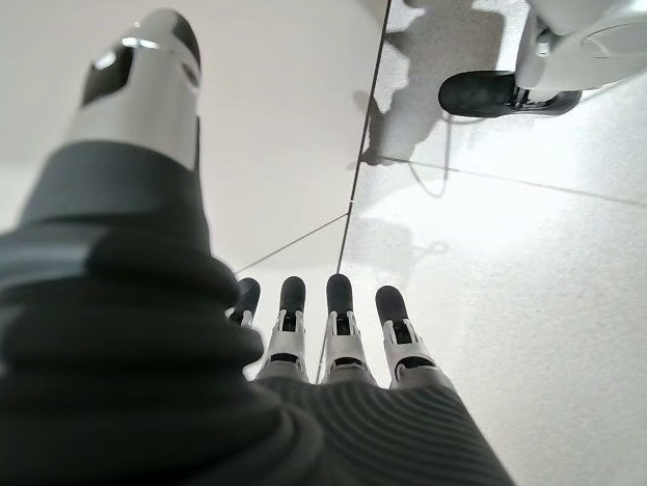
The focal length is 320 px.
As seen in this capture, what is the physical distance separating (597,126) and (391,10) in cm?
35.1

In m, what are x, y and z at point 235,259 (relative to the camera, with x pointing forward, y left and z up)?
(0.311, 0.085, -0.015)

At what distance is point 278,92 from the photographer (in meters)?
0.305

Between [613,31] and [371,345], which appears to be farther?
[371,345]

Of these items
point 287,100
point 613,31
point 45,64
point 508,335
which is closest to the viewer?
point 45,64

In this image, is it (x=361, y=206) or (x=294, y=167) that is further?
(x=361, y=206)

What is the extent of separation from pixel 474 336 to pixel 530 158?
325 mm

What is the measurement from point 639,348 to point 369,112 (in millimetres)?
563

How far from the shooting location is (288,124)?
1.101 feet

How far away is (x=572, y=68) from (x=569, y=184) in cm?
29.6

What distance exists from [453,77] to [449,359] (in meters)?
0.505

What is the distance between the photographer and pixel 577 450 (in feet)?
2.083

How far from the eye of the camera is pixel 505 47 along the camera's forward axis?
0.495 metres

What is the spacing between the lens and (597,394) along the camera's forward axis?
0.595m

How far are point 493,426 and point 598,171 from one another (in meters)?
0.485

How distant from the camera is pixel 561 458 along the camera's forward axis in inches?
25.60

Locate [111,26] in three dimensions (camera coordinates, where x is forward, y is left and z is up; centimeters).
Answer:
(15.3, 10.5, 10.7)

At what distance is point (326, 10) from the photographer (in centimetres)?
34.7

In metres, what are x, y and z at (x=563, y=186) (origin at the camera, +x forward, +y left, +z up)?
(0.527, -0.363, 0.088)

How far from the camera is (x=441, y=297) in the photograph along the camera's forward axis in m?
0.636

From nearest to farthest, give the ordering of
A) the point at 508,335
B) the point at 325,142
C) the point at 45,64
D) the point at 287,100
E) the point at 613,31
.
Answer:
the point at 45,64 < the point at 613,31 < the point at 287,100 < the point at 325,142 < the point at 508,335

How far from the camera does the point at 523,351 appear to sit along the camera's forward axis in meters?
0.615

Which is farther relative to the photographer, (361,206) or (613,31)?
(361,206)
